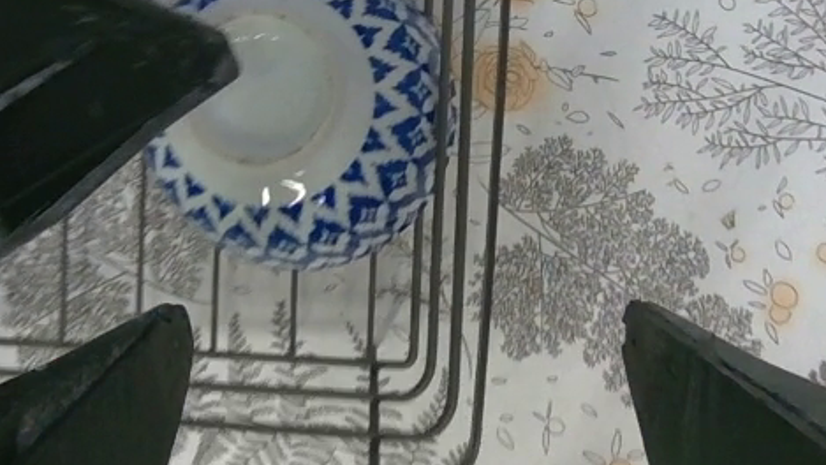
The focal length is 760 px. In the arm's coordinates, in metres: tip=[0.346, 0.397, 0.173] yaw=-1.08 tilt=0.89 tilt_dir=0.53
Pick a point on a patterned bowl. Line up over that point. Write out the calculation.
Patterned bowl: at (289, 164)
Going straight down, the gripper lands at: (429, 277)
Offset right in the image ≈ -0.040 m
Offset up in the image ≈ 0.038 m
Image right, in the arm's axes = (cos(yaw), sin(yaw)) = (cos(-1.08), sin(-1.08)) = (0.471, -0.882)
Image up, in the arm's axes = (-sin(yaw), cos(yaw)) = (0.882, 0.471)
Move = offset right × image right + offset up × image up = -0.040 × (0.471, -0.882) + 0.038 × (0.882, 0.471) = (0.015, 0.053) m
Goal = tip + move = (0.346, 0.397) + (0.015, 0.053) = (0.361, 0.450) m
Distance to move = √(0.015² + 0.053²) = 0.055 m
Lined up to begin with (within 0.02 m)? 0.055 ≥ 0.02, so no
